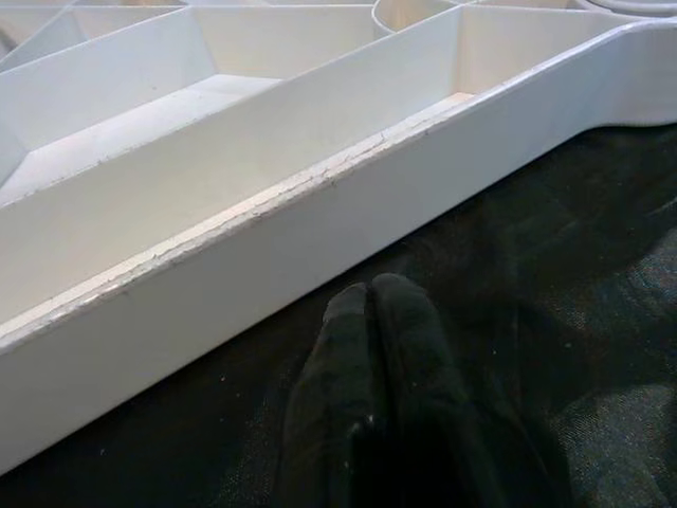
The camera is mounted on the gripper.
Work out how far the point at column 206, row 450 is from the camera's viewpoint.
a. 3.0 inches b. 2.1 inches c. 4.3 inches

c.

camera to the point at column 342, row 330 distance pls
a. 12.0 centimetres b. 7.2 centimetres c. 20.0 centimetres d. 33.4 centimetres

b.

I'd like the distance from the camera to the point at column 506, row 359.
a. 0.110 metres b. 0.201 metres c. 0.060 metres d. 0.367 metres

a.

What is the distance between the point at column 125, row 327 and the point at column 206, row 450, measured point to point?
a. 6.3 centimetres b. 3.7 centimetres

b.

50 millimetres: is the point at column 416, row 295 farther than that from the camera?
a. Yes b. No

a.

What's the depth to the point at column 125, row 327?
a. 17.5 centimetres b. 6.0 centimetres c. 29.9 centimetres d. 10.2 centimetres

d.

